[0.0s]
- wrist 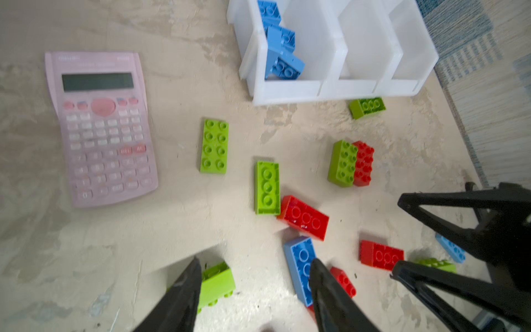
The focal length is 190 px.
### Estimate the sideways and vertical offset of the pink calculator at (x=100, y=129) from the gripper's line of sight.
Left 0.16m; up 0.03m

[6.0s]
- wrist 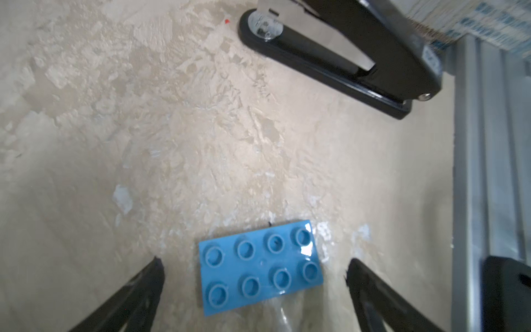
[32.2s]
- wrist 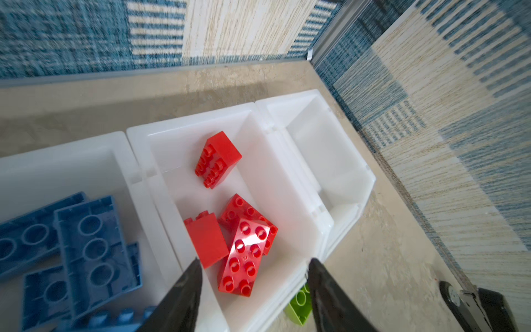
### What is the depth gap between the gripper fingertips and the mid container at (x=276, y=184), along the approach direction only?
Approx. 0.10m

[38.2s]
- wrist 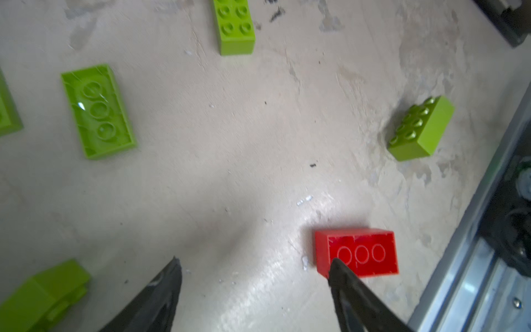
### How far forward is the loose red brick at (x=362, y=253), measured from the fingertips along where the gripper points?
Approx. 0.04m

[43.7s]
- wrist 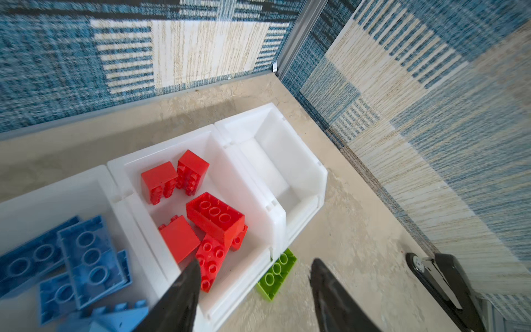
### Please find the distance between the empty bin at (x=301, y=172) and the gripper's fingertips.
Approx. 0.24m

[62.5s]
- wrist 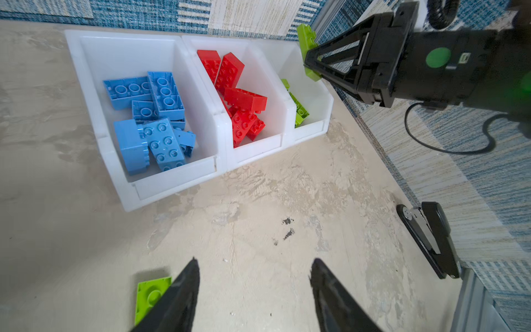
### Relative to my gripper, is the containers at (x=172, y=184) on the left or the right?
Left

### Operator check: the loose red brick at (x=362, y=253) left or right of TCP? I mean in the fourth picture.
Right

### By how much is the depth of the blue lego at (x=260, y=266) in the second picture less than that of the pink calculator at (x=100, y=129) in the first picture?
0.09m

